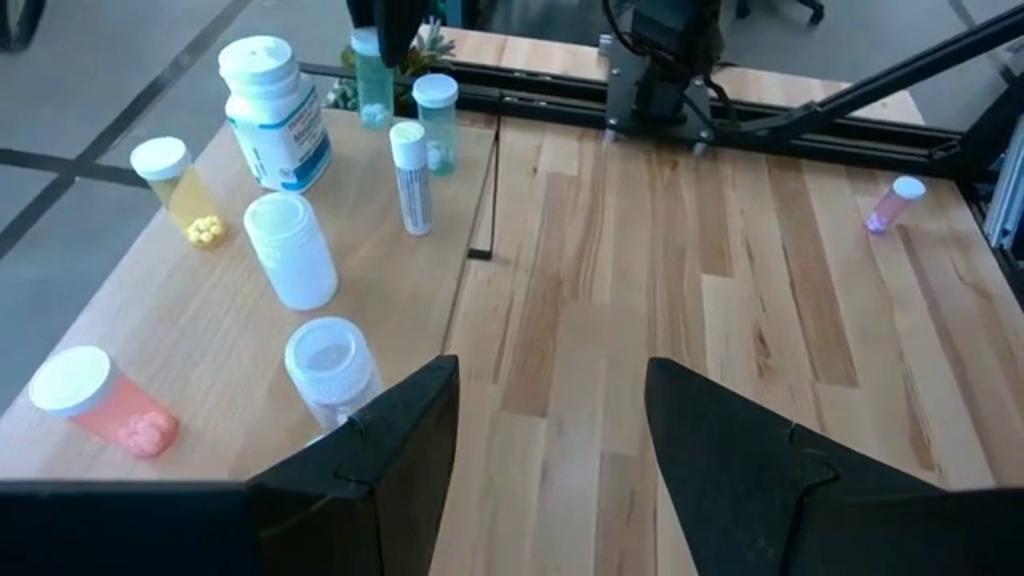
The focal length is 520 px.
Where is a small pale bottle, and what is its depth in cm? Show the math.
Location: (162, 159)
Endpoints: (147, 141), (221, 239)
Size in the image = √((221 − 147)² + (239 − 141)²) = 123 px
True size ≈ 6.4 cm
Distance from the camera = focal length × true size ÷ size in the image = 520 × 6.4 ÷ 123 = 27.1 cm
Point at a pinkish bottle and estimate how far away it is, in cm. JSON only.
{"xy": [908, 189], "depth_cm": 50.9}
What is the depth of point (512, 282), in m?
0.49
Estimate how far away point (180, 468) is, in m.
0.24
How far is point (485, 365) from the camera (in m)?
0.44
